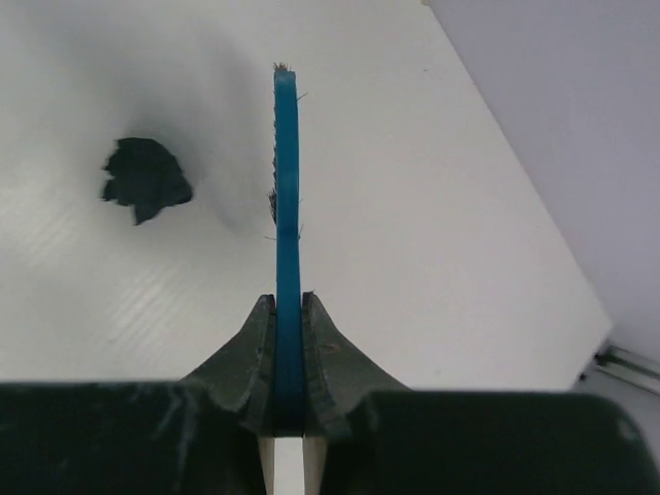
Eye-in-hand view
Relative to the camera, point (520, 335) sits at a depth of 16.9in.
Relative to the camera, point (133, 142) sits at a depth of 9.2in.
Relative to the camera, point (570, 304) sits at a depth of 18.0in.
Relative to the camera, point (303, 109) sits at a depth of 11.2in.
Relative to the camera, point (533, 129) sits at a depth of 13.7in.
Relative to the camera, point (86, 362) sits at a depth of 9.8in.
